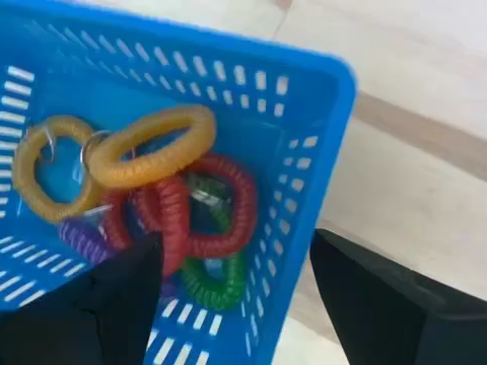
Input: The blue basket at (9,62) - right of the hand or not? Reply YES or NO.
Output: NO
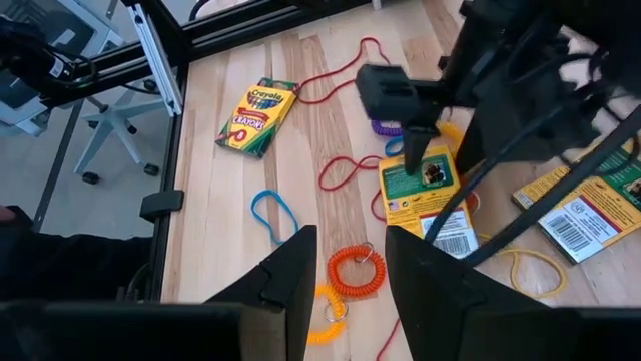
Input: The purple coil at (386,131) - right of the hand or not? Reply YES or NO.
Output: YES
